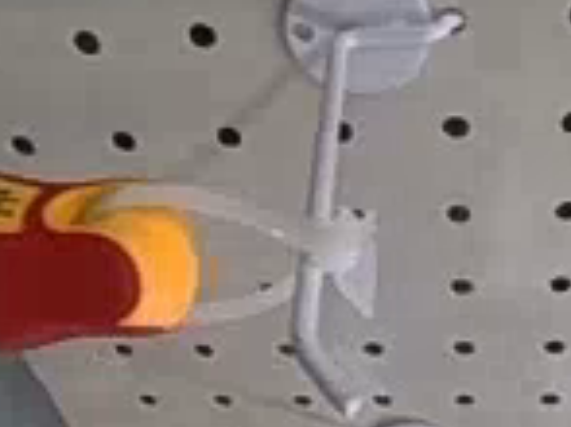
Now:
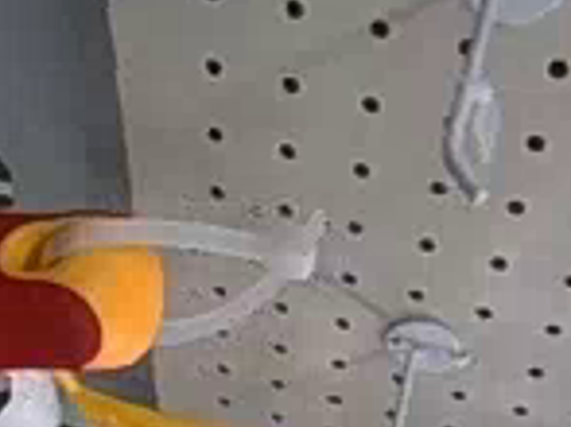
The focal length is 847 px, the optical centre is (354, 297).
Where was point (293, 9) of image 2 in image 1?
[122, 142]
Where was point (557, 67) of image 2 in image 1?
[453, 125]
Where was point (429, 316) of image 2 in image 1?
[405, 418]
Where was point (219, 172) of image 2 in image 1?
hidden
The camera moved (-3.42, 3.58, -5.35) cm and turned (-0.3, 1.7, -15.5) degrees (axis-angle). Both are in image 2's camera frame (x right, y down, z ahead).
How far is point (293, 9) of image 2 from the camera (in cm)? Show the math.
In image 1: (122, 142)
Lens distortion: small
Corrected for the turn = (122, 142) rotated by (0.3, -1.7, 15.5) degrees = (146, 76)
Parallax in x = 146 - 293 = -147 px
Pixels from centre = 146 - 354 = -208 px
Depth = (focal length × move right - pixels from centre × move ahead) / parallax = (847 × (-3.42) - (-208) × (-5.35)) / (-147) = (-2896.74 - 1112.8) / (-147) = -4009.54 / (-147) = 27.3 cm
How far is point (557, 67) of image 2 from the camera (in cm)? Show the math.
In image 1: (453, 125)
Lens distortion: small
Corrected for the turn = (453, 125) rotated by (0.3, -1.7, 15.5) degrees = (471, 150)
Parallax in x = 471 - 557 = -86 px
Pixels from centre = 471 - 354 = 117 px
Depth = (focal length × move right - pixels from centre × move ahead) / parallax = (847 × (-3.42) - 117 × (-5.35)) / (-86) = (-2896.74 - (-625.95)) / (-86) = -2270.79 / (-86) = 26.4 cm
